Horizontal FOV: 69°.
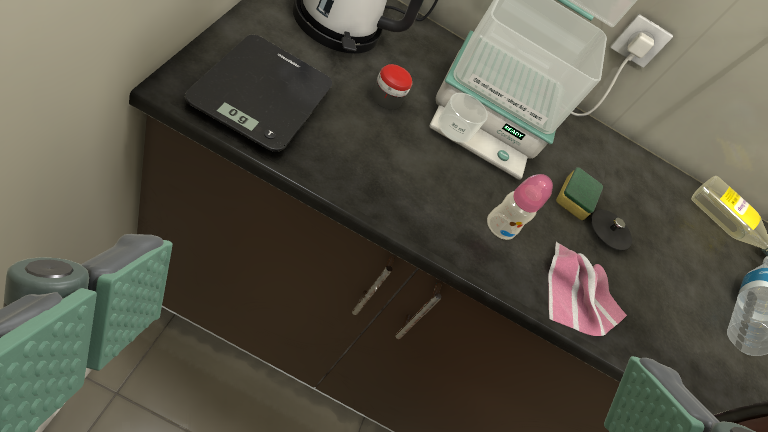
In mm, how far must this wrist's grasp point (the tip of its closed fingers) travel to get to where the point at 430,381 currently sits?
1077

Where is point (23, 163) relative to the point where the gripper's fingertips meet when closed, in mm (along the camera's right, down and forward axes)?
(-437, -99, 503)

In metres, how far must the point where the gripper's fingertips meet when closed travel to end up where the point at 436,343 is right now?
0.946

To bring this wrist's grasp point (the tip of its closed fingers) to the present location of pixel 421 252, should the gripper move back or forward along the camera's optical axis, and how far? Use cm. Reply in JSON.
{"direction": "forward", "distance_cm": 69.6}

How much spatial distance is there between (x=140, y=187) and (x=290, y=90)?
0.377 metres

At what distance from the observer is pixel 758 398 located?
96.5 cm

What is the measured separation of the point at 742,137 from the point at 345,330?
0.949m

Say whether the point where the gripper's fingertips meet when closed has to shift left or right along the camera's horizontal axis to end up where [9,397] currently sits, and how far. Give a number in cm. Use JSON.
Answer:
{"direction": "left", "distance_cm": 6.9}

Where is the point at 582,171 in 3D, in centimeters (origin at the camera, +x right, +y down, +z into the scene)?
(39.0, -8.7, 109.3)

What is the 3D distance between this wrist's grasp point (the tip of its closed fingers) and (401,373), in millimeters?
1088

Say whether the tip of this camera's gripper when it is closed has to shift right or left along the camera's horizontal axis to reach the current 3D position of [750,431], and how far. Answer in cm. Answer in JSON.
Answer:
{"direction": "right", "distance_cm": 8.5}

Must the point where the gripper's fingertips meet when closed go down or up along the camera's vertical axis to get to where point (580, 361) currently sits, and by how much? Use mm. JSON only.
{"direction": "down", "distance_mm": 217}

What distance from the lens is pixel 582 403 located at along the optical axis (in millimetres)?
1055

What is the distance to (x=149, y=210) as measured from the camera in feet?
3.628

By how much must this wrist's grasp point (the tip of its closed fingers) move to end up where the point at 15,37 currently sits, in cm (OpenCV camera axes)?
(-36.4, -21.0, 37.8)

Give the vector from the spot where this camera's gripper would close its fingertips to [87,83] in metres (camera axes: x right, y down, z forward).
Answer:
(-0.380, -0.204, 0.540)

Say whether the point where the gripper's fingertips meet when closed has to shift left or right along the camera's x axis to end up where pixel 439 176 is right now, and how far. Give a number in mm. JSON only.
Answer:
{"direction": "right", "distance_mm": 94}

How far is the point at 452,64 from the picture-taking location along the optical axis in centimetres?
112.1

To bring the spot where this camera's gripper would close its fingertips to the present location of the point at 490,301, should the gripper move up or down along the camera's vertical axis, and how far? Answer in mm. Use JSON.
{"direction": "down", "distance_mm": 98}

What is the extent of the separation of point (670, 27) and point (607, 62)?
134 mm
